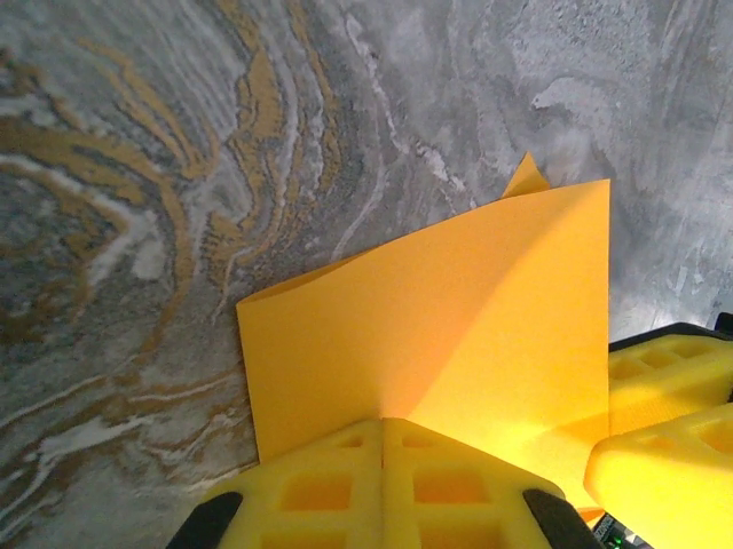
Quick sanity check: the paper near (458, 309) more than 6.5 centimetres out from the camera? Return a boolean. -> true
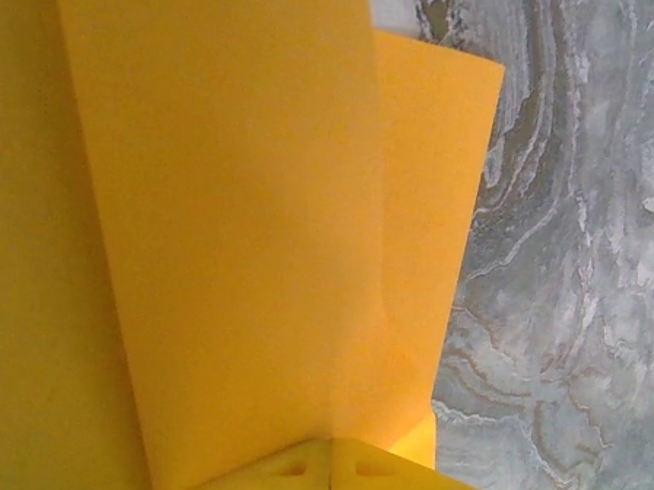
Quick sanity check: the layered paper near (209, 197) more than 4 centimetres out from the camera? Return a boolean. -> true
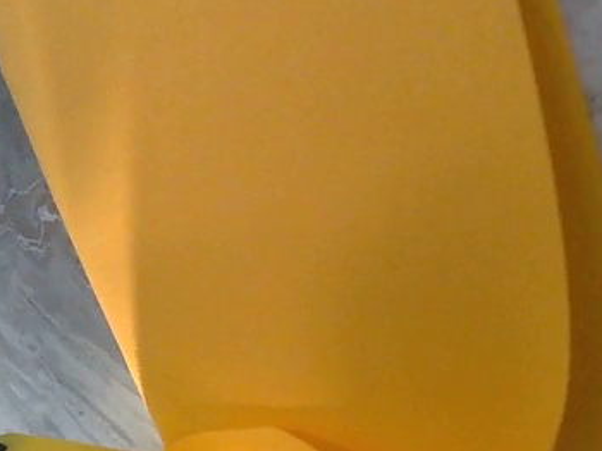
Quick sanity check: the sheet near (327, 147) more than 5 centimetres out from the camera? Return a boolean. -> true
